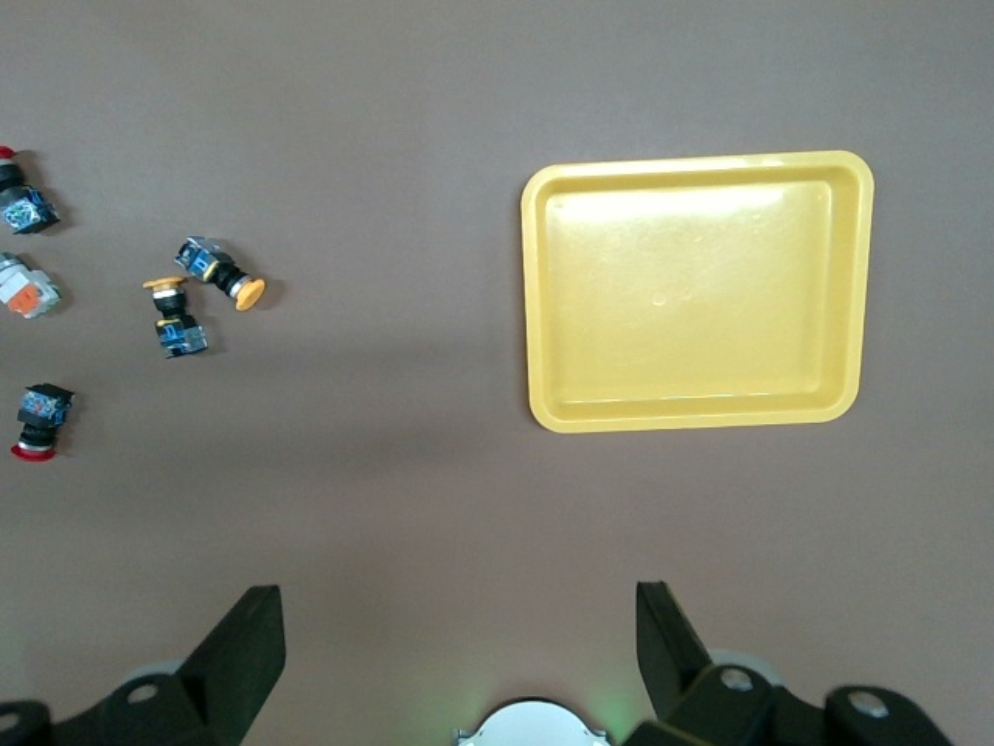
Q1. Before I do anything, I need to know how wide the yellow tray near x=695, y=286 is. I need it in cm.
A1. about 33.1 cm

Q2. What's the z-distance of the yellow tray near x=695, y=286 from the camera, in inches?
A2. about 24.0 in

